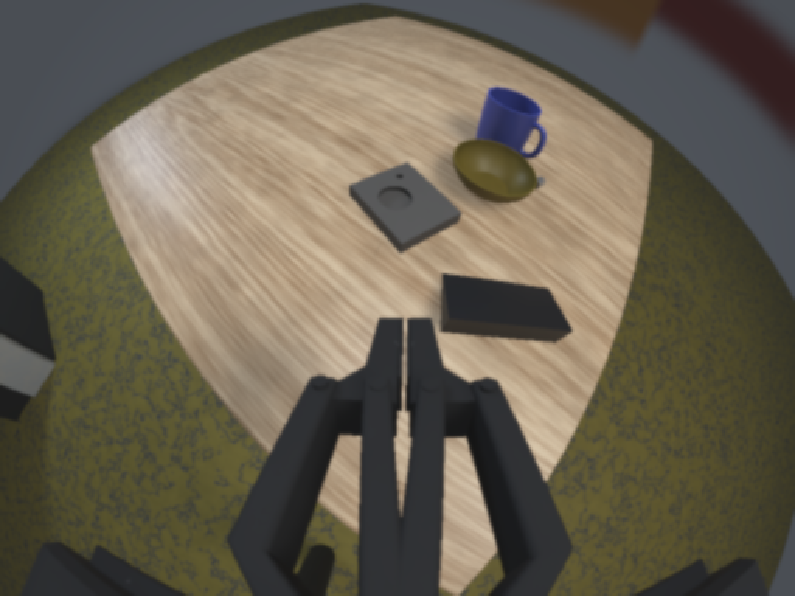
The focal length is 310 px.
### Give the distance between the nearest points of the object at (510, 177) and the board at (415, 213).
approx. 3.0cm

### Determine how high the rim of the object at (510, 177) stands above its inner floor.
approx. 3.7cm

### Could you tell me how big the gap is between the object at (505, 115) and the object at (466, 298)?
approx. 20.7cm

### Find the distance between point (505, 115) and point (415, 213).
approx. 20.0cm

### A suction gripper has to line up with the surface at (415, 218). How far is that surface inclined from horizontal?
approx. 0 deg

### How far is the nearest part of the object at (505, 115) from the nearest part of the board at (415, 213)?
approx. 13.5cm

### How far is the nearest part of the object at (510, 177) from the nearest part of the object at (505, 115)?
approx. 1.2cm

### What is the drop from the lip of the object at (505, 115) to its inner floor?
approx. 8.7cm

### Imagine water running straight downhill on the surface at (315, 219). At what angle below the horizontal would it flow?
approx. 0 deg

